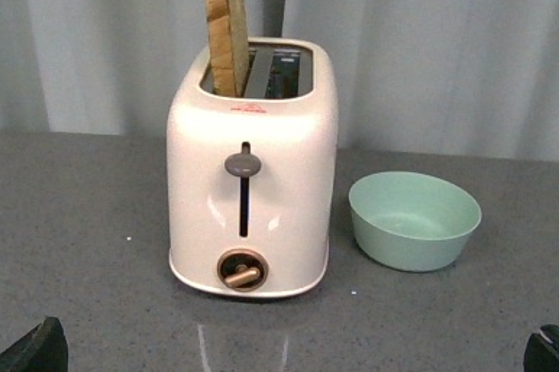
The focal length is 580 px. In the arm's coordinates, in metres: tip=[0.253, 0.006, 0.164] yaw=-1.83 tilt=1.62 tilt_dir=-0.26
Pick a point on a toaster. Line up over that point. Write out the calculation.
Toaster: at (251, 158)
Going straight down, the gripper lands: below the image
Gap right in the image ≈ 0.001 m
Gap up in the image ≈ 0.281 m
Image right, in the arm's axes = (cos(yaw), sin(yaw)) = (cos(-1.83), sin(-1.83)) = (-0.256, -0.967)
Image up, in the arm's axes = (-sin(yaw), cos(yaw)) = (0.967, -0.256)
Move = gap right × image right + gap up × image up = 0.001 × (-0.256, -0.967) + 0.281 × (0.967, -0.256) = (0.271, -0.073) m
Goal = tip + move = (0.253, 0.006) + (0.271, -0.073) = (0.524, -0.067) m
Distance to move = √(0.271² + (-0.073)²) = 0.281 m
Lined up to begin with (within 0.02 m)? 0.281 ≥ 0.02, so no
